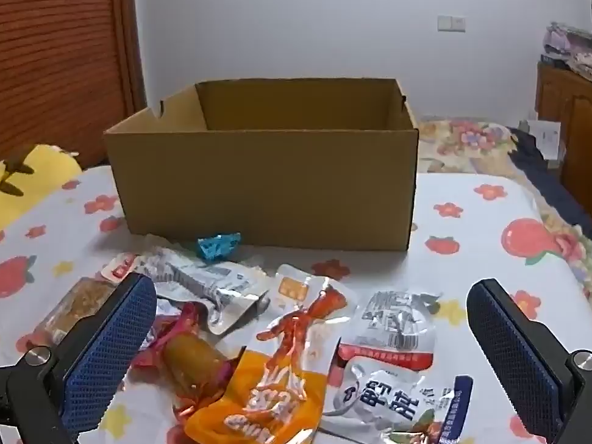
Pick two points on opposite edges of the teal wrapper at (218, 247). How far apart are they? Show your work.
Real size ≈ 4.1 cm
Edges: (195, 253), (240, 243)
Size in pixels = √((240 - 195)² + (253 - 243)²) = 46 px
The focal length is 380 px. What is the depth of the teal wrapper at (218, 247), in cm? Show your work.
Depth = focal length · real size / size in pixels = 380 · 4.1 / 46 = 33.9 cm
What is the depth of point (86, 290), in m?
0.268
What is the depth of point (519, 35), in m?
1.889
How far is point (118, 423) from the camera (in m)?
0.176
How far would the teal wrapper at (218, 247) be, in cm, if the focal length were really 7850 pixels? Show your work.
Depth = focal length · real size / size in pixels = 7850 · 4.1 / 46 = 699.7 cm
